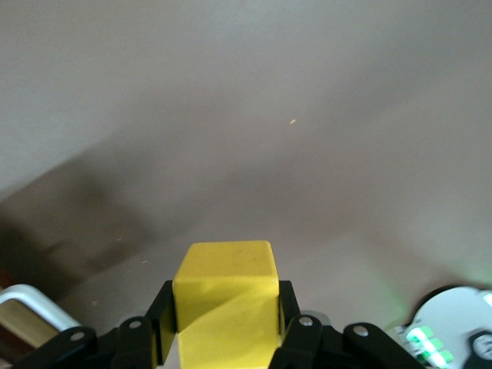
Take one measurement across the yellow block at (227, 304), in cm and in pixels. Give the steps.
Physical size ≈ 4.6 cm
Endpoints: (175, 307), (277, 303)
Size in pixels = √((277 − 175)² + (307 − 303)²) = 102 px
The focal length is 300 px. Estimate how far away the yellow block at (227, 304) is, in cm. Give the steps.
Distance = focal length × physical size / size in pixels = 300 × 4.6 / 102 = 13.5 cm
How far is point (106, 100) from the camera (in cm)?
36.8
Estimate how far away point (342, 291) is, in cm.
55.0
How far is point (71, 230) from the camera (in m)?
0.43
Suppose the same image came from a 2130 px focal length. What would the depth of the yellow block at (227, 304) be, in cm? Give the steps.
Distance = focal length × physical size / size in pixels = 2130 × 4.6 / 102 = 96.1 cm
